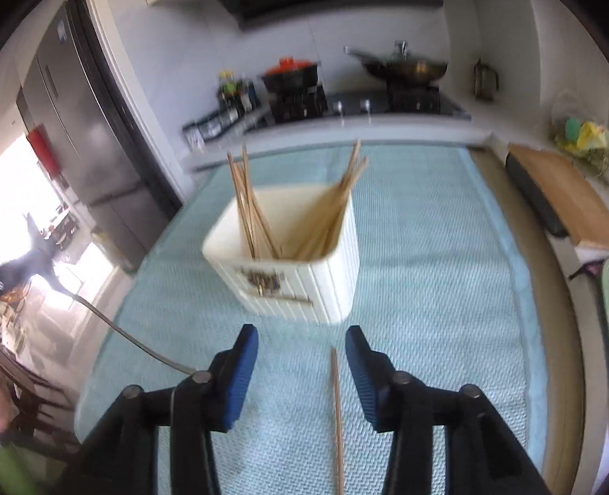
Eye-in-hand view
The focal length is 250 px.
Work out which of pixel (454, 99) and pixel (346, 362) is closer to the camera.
pixel (346, 362)
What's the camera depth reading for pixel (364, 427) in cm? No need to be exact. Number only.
21
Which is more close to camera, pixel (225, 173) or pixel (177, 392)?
pixel (177, 392)
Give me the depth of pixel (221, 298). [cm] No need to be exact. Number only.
38
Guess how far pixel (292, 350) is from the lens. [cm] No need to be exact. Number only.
29
